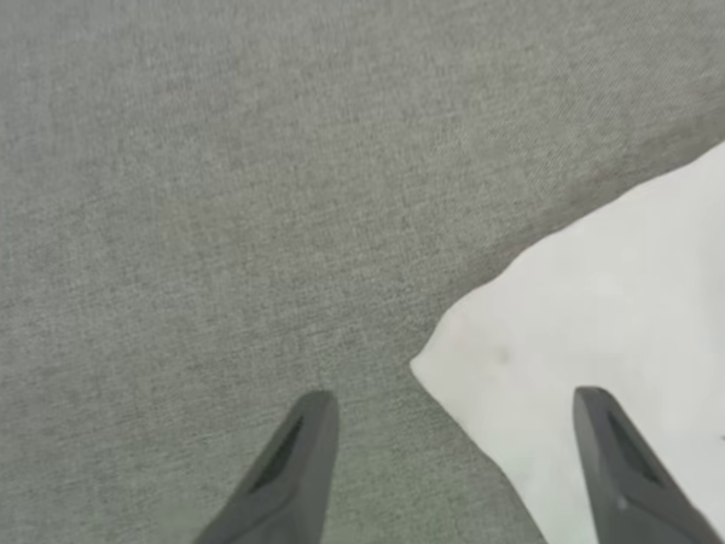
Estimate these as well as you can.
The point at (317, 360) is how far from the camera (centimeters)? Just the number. 16
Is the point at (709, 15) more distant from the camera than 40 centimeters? no
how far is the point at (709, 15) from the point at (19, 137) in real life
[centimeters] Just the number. 21
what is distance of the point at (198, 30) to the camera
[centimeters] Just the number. 21
